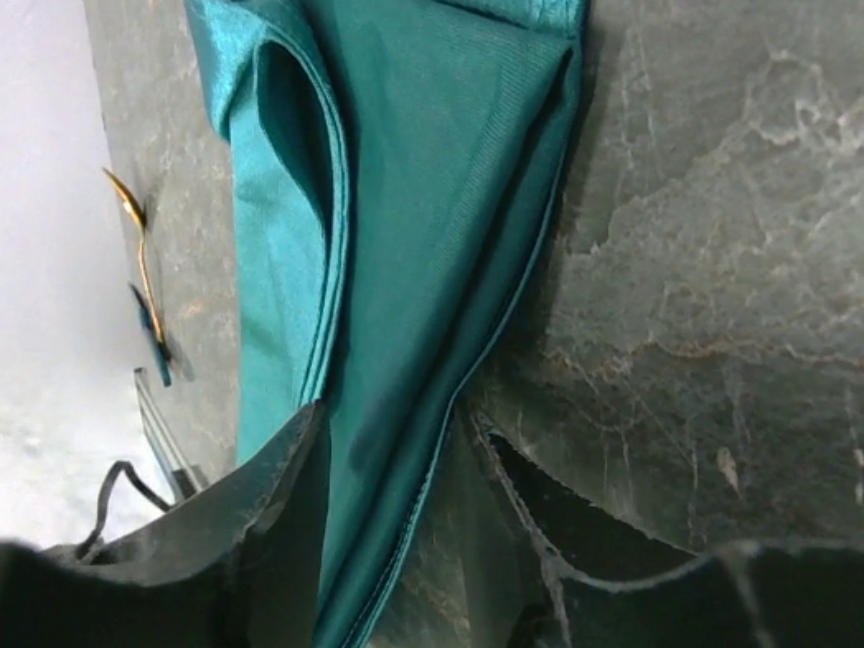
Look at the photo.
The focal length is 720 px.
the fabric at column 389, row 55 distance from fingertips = 3.1 in
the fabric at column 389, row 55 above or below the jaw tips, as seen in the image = above
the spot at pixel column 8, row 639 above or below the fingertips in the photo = below
